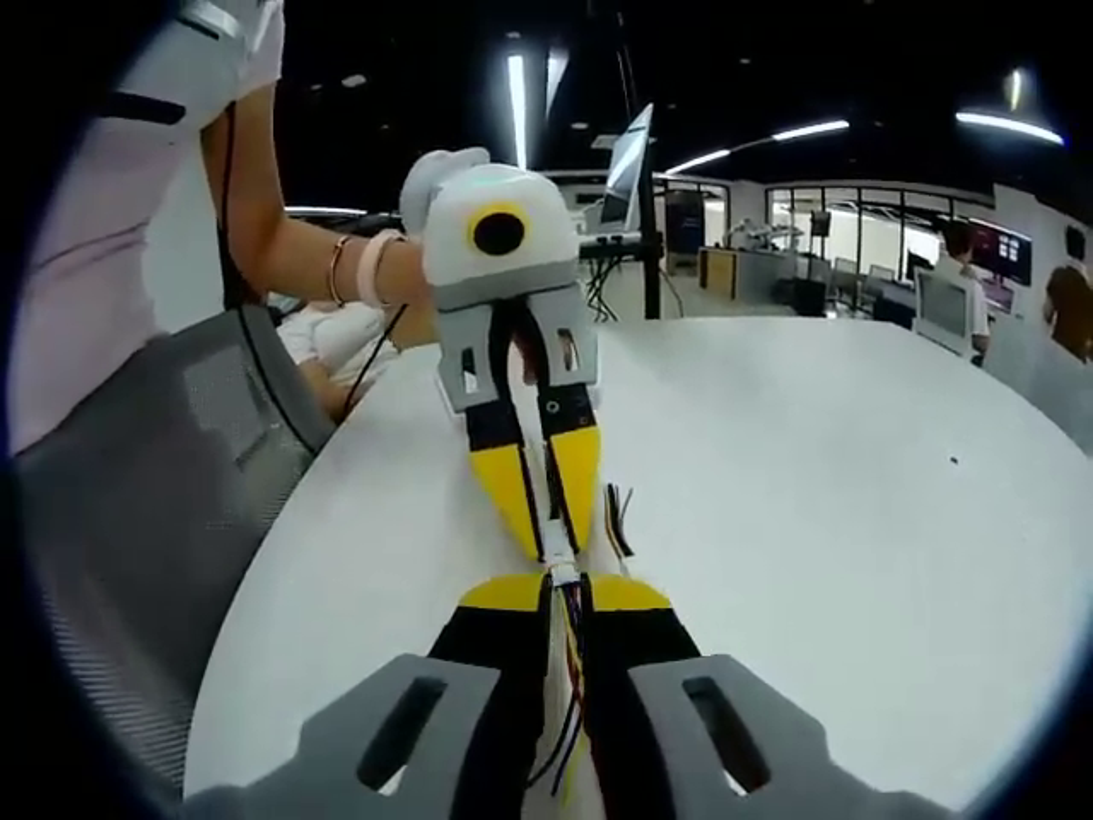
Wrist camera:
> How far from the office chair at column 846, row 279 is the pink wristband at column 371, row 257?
It comes to 5601 mm.
